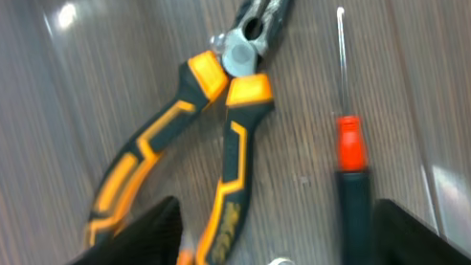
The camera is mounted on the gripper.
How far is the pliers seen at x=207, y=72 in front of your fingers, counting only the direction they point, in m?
about 0.048 m

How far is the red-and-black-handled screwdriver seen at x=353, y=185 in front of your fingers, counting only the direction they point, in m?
about 0.042 m

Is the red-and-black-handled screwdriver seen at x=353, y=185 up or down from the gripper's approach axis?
down

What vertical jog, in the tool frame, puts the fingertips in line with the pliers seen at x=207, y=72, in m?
0.029 m up

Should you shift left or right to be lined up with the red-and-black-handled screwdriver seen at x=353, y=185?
right

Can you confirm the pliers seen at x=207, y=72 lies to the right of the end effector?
no

